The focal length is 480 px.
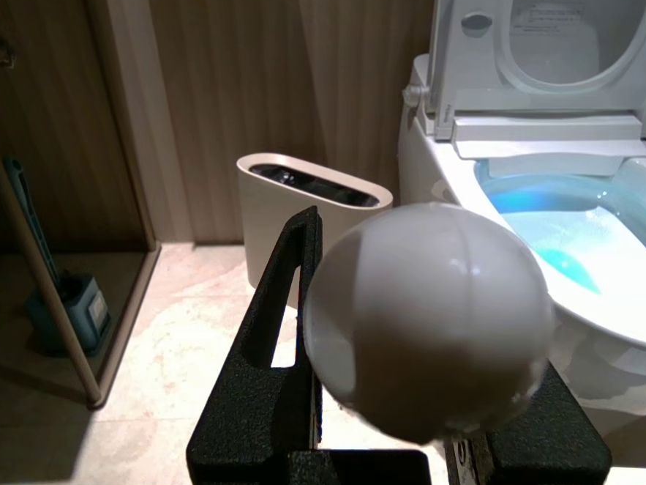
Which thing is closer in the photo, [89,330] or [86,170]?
[89,330]

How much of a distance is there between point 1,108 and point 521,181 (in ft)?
3.381

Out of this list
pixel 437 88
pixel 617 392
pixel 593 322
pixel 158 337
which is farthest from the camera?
pixel 158 337

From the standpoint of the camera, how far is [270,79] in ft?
3.203

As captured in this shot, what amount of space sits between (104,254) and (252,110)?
0.523m

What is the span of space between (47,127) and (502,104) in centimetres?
91.1

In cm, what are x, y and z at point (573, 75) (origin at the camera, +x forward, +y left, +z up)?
(75.7, -40.6, 27.0)

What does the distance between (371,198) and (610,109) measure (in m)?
0.427

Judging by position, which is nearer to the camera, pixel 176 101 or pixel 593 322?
pixel 593 322

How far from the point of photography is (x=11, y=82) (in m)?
0.948

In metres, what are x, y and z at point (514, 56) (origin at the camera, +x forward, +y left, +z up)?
(0.775, -0.317, 0.308)

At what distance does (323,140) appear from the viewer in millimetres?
1067

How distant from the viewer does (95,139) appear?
1.030m

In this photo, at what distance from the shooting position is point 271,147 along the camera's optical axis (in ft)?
3.508

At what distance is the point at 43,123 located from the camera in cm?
100.4

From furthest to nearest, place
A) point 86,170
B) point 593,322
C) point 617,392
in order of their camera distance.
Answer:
point 86,170 → point 617,392 → point 593,322

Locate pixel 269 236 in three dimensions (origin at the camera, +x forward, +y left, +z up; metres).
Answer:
(0.965, 0.107, 0.014)

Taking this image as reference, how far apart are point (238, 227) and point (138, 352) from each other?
395 millimetres

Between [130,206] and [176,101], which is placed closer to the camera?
[176,101]

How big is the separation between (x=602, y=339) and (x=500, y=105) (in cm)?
42.0

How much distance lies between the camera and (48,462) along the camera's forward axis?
0.766 m

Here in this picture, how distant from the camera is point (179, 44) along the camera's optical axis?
3.035 ft

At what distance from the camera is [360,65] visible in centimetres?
96.9
